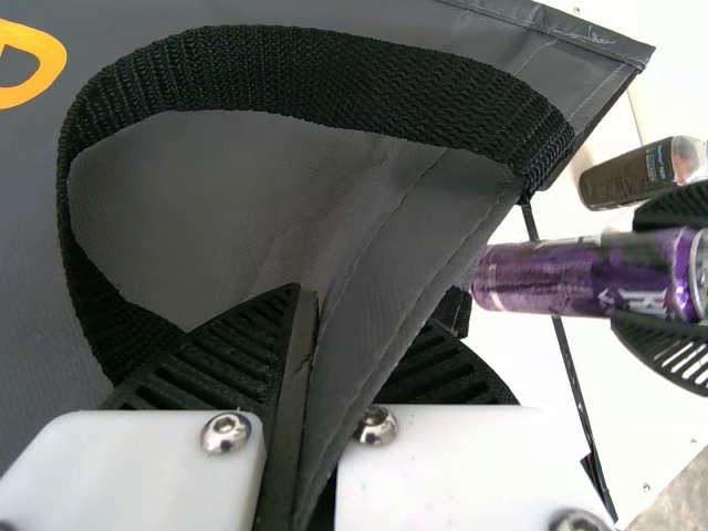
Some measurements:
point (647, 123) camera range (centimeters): 65
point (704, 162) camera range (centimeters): 48
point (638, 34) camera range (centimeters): 63
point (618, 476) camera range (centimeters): 54
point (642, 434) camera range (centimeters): 57
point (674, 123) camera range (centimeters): 62
